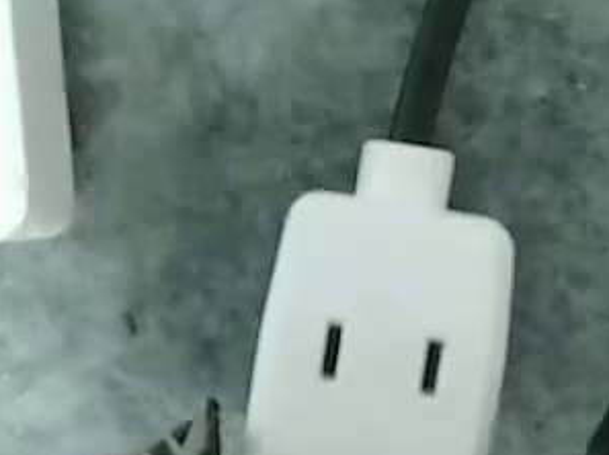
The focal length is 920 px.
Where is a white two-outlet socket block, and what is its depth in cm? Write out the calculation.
Location: (376, 415)
Edge pixels: (257, 354), (497, 398)
Span in pixels = √((497 − 257)² + (398 − 354)²) = 244 px
True span ≈ 2.9 cm
Depth = focal length × true span / span in pixels = 920 × 2.9 / 244 = 10.9 cm
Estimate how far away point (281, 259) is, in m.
0.108
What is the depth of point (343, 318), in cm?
10.8
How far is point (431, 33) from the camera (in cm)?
11.6
